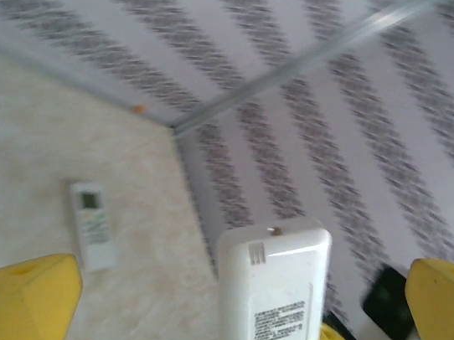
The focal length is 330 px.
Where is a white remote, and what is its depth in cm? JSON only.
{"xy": [96, 245], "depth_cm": 47.4}
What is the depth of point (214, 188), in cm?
89.8
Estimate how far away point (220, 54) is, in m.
0.740
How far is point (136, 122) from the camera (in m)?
0.746
